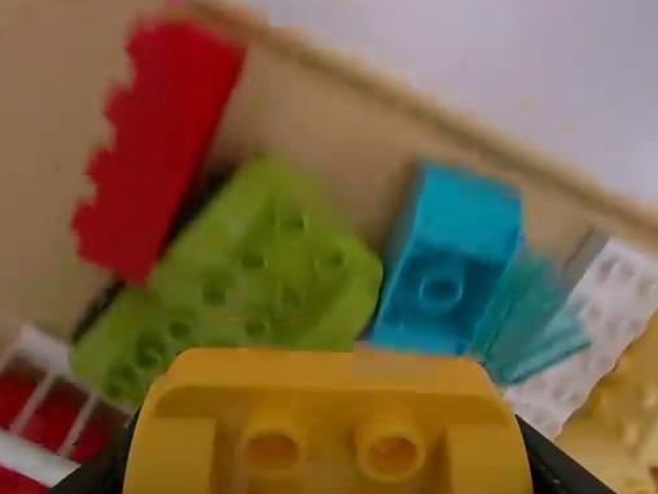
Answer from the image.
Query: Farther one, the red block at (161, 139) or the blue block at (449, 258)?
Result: The blue block
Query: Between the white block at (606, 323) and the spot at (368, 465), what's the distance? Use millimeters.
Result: 138 mm
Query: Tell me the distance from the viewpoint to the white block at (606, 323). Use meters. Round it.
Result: 0.17 m
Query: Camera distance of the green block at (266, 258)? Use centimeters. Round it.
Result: 14 cm
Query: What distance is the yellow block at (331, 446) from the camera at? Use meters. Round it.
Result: 0.07 m
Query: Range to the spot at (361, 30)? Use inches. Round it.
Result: 5 in
